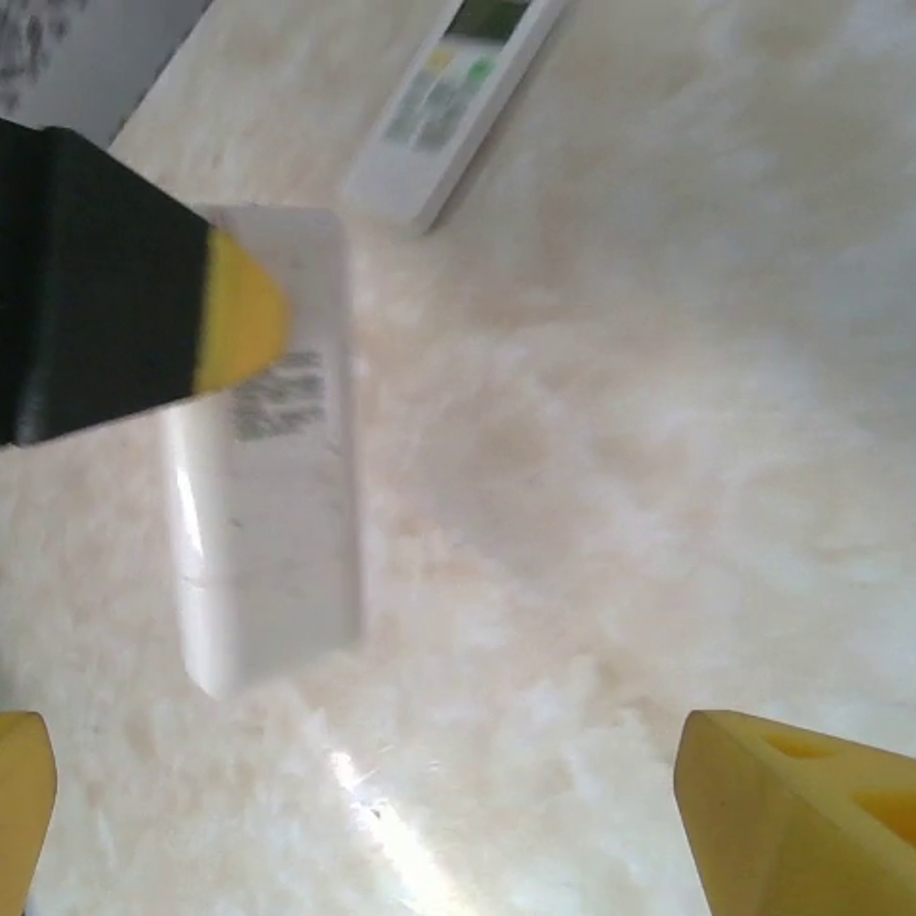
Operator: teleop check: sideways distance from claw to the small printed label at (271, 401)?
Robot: 23 mm left or so.
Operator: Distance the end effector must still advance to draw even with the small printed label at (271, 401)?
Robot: Looks like 110 mm.
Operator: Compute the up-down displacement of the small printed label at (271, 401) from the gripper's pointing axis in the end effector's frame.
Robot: Target offset 4 mm up.
